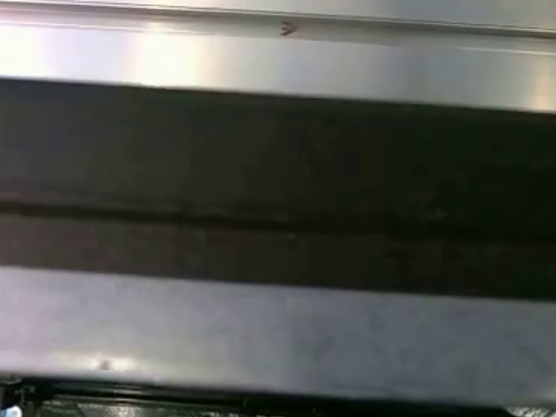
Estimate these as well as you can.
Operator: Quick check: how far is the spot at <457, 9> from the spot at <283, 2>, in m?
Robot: 0.065 m
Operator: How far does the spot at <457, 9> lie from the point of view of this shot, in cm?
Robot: 21.8 cm
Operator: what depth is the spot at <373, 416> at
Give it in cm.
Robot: 13.9 cm
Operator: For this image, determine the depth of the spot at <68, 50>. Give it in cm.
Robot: 22.5 cm
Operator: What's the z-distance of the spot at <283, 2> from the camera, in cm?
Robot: 22.1 cm
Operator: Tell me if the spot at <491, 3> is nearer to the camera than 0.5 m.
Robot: yes
